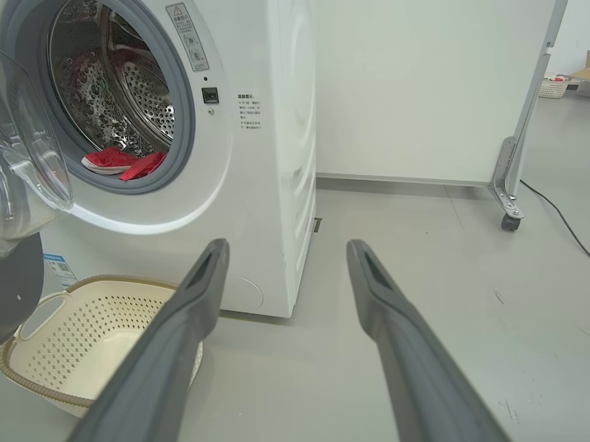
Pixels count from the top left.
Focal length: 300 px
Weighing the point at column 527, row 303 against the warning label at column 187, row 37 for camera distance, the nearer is the warning label at column 187, row 37.
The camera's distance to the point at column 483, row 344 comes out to 0.547 metres.
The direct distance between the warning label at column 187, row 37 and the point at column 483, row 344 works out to 0.659 metres.
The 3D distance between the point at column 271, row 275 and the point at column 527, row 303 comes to 0.514 metres.
